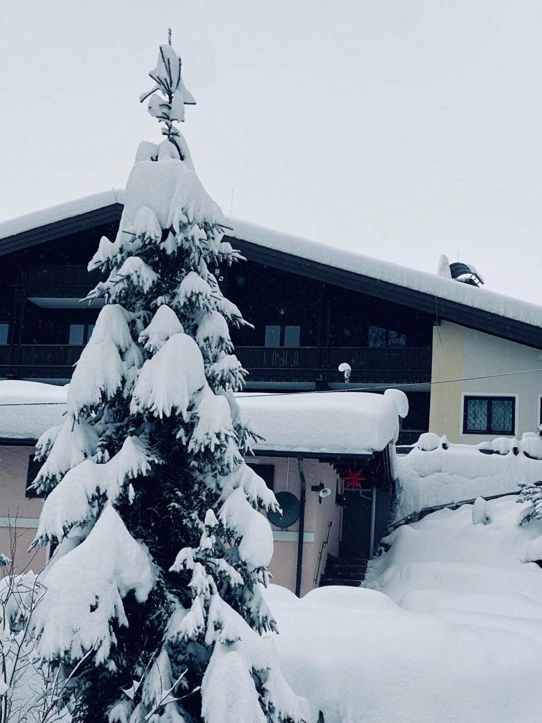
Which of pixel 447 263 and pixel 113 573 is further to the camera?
pixel 447 263

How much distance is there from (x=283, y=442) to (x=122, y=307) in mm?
7075

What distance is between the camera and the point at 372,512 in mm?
17071

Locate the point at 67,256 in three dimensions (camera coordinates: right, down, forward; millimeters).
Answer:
(-7120, -3668, 27048)

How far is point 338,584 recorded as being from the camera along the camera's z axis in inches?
582

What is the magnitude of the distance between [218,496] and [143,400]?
1017 millimetres

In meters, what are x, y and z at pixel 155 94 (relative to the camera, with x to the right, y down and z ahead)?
(-1.00, -2.32, 6.73)

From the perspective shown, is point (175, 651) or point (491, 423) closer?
point (175, 651)

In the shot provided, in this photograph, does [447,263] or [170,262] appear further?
[447,263]

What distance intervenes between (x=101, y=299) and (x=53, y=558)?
2120 cm

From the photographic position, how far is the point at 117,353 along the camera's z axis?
5.95m

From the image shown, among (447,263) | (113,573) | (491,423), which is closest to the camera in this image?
(113,573)

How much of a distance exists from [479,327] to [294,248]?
6.03 meters

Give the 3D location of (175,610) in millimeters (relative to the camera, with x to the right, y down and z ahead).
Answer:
(-683, 1782, 5558)

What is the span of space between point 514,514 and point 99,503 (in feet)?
38.1

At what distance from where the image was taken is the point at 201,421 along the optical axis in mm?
5799

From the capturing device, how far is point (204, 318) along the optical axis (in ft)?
20.8

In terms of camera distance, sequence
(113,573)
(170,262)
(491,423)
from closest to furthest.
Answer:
(113,573) < (170,262) < (491,423)

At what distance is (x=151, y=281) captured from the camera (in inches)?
241

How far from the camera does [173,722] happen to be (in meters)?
5.29

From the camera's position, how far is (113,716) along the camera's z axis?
17.2 feet

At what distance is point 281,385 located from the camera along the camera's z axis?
2474cm

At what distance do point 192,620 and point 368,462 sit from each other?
9.76 metres
